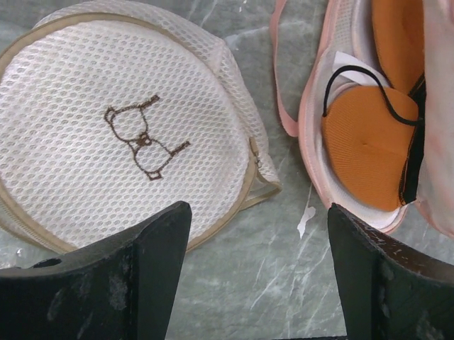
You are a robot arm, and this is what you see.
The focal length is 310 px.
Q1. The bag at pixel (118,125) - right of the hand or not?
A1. No.

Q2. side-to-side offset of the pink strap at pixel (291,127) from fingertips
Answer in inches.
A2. For the pink strap at pixel (291,127): 0.9 inches right.

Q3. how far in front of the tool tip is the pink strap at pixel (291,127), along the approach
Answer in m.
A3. 0.138 metres in the pointing direction.

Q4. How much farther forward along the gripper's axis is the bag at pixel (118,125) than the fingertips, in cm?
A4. That'd be 6.7 centimetres.

